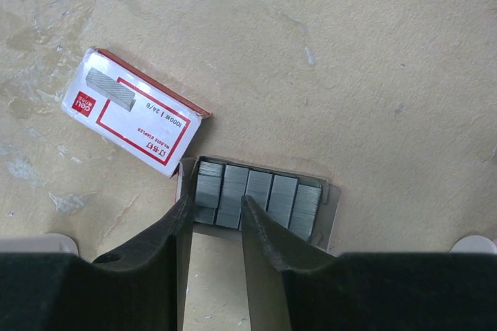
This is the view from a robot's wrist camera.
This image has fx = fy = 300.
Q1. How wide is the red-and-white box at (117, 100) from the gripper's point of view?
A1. Best guess: 4 cm.

